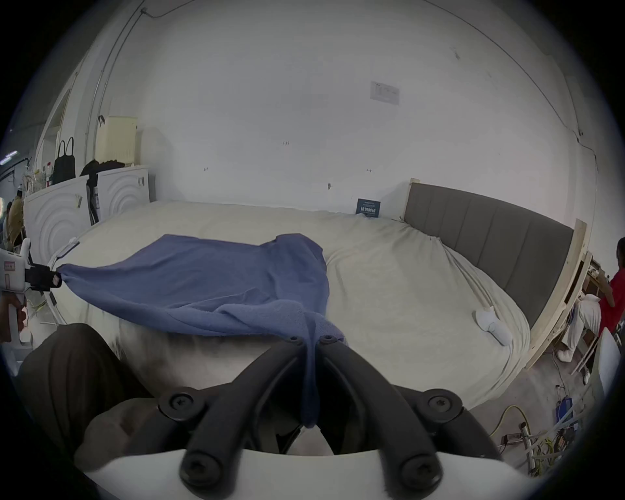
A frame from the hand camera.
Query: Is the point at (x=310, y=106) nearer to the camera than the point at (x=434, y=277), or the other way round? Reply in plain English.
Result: the point at (x=434, y=277)
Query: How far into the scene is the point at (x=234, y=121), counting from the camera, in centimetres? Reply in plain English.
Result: About 109.4 cm.
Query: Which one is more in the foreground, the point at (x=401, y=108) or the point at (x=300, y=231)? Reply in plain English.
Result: The point at (x=300, y=231) is closest.
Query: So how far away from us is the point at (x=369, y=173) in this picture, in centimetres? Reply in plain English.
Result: Maybe 124.2 cm.
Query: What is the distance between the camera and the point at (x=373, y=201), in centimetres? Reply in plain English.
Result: It's 132.2 cm away.
